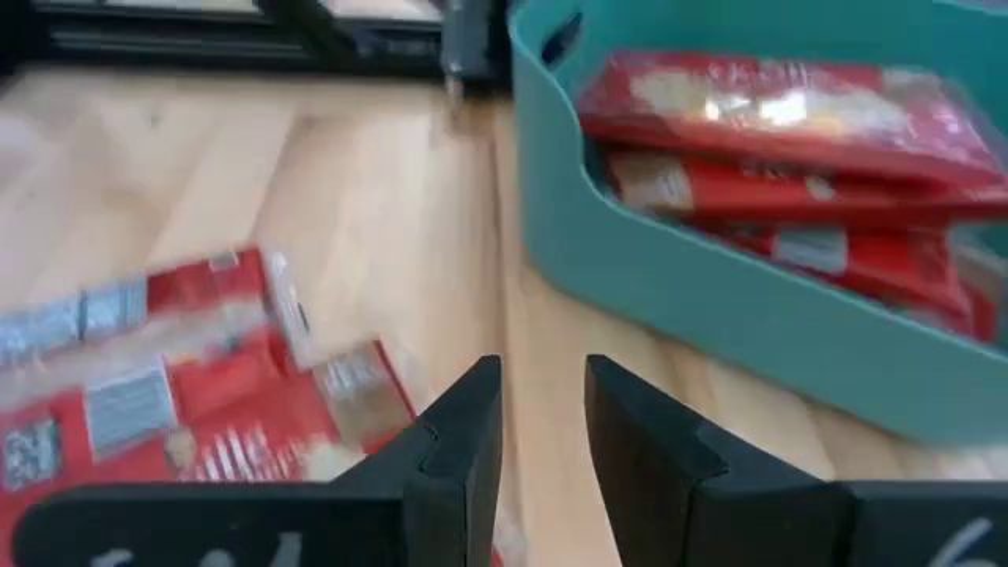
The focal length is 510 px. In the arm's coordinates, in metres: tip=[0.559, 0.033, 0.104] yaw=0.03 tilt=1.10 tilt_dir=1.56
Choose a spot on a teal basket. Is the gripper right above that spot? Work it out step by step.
Teal basket: pixel (911, 377)
Where the gripper would land: (507, 531)
Offset right in the picture ~ 0.146 m
Offset up in the picture ~ 0.041 m
Picture right, in the arm's axes = (cos(yaw), sin(yaw)) = (cos(0.03), sin(0.03)) = (1.000, 0.030)
Picture up, in the arm's axes = (-sin(yaw), cos(yaw)) = (-0.030, 1.000)
Move = offset right * picture right + offset up * picture up = 0.146 * (1.000, 0.030) + 0.041 * (-0.030, 1.000) = (0.145, 0.045) m
New position = tip + move = (0.559, 0.033) + (0.145, 0.045) = (0.704, 0.078) m
Distance to move = sqrt(0.145**2 + 0.045**2) = 0.152 m
Lined up (within 0.02 m)? 0.152 >= 0.02, so no
